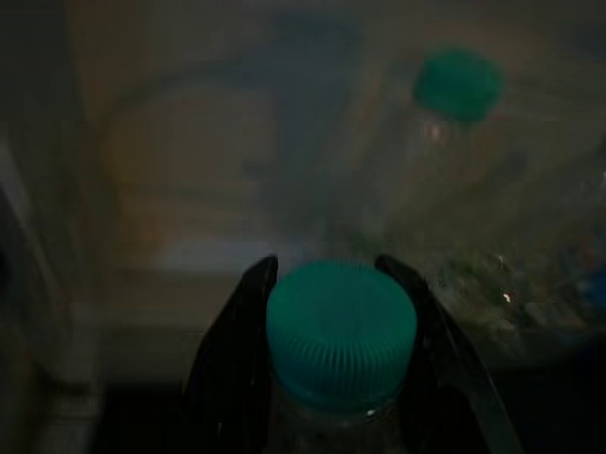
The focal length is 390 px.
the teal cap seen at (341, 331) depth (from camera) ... 67 mm
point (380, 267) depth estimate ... 91 mm
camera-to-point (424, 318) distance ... 78 mm
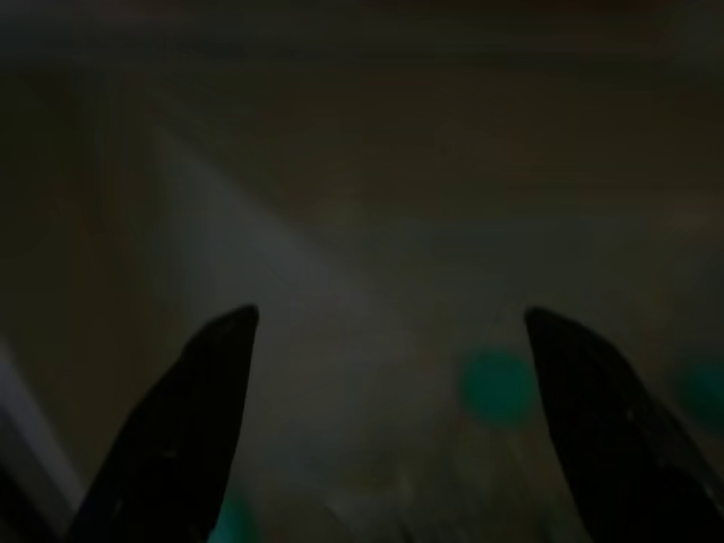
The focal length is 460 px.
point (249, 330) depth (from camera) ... 100 mm
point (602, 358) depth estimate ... 79 mm
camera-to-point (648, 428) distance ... 66 mm
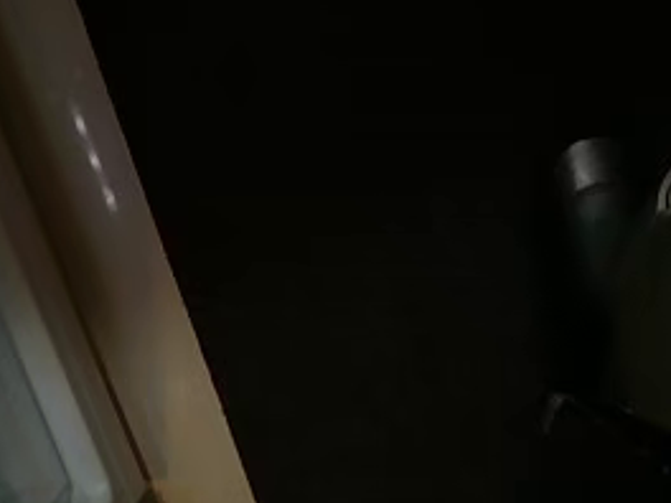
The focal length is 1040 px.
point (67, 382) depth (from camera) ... 552 mm
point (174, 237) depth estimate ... 607 mm
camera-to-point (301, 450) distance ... 627 mm
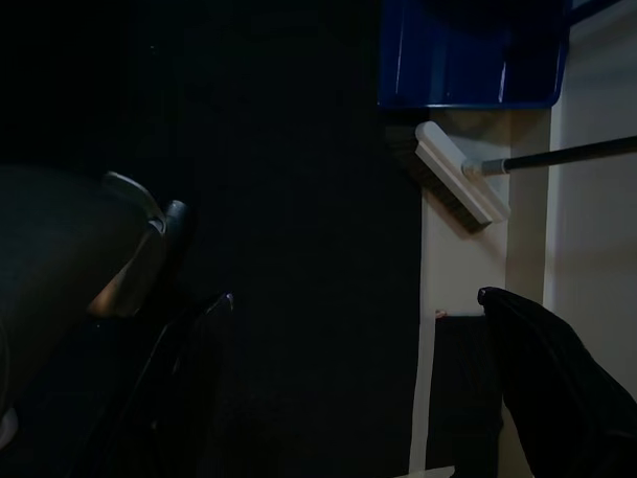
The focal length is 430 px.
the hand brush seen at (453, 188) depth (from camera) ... 590 mm
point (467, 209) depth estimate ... 637 mm
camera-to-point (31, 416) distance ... 548 mm
